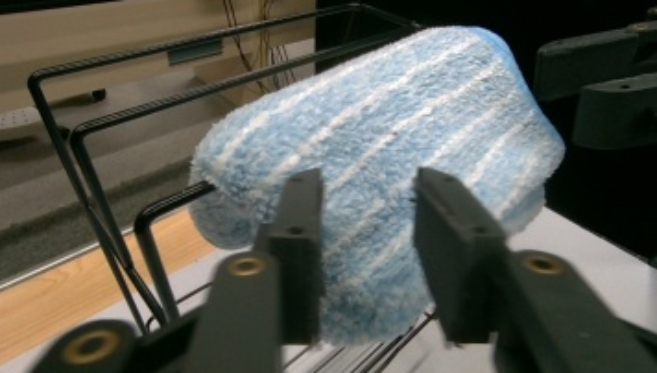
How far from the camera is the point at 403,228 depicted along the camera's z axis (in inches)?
5.17

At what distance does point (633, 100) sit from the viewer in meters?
0.138

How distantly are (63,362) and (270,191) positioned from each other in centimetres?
7.3

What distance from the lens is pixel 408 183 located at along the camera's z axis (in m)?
0.135

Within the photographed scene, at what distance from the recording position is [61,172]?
4.637ft

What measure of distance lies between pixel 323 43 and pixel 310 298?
150.8cm

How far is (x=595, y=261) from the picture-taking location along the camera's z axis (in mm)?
467

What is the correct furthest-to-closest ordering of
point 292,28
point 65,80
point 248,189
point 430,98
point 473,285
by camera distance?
1. point 292,28
2. point 65,80
3. point 430,98
4. point 248,189
5. point 473,285

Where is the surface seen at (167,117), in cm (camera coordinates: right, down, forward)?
(-71.0, -30.5, 175.2)

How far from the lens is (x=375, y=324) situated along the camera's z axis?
129 mm

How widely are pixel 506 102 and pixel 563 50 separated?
0.049m

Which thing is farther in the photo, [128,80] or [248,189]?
[128,80]

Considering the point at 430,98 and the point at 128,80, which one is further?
the point at 128,80

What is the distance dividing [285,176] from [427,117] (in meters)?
0.058

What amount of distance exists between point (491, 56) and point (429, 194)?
0.100 m

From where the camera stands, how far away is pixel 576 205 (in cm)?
108.1

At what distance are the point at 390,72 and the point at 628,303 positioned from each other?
43.6 centimetres

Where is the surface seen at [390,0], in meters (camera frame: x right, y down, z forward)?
(0.211, -0.632, 1.349)

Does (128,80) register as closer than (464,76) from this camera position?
No

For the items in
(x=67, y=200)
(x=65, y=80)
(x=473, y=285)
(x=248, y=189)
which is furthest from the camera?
(x=67, y=200)

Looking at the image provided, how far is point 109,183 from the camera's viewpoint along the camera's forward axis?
1.391 meters

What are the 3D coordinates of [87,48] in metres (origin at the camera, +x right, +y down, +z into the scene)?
(-0.724, -0.414, 1.187)

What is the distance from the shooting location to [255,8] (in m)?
1.484
